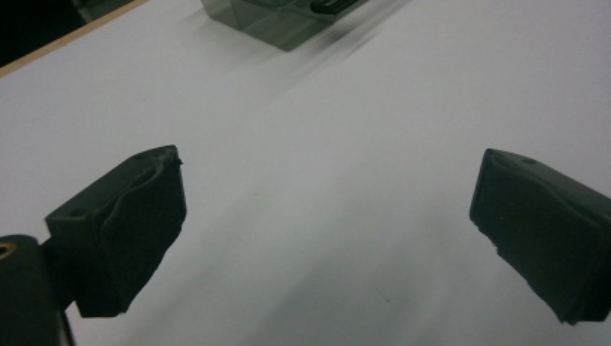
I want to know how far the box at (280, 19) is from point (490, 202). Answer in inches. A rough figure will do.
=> 7 inches
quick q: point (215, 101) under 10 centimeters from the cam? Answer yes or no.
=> no
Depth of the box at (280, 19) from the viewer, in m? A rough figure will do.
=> 0.21 meters
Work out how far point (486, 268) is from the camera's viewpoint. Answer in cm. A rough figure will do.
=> 11 centimeters
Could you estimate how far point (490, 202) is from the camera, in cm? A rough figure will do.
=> 9 centimeters
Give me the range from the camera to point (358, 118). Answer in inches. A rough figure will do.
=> 7 inches
